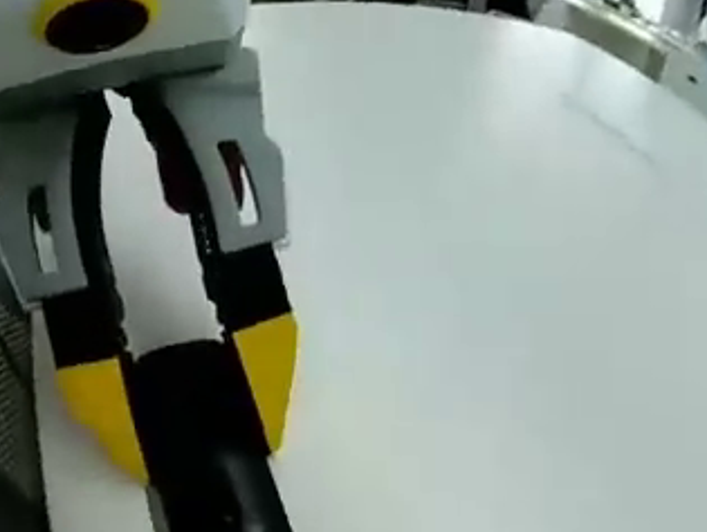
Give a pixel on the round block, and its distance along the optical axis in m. Not in frame.
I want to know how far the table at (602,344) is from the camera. Roughly 0.229 metres.
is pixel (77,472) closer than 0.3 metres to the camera Yep.
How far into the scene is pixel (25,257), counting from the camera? Roughly 0.112 metres.
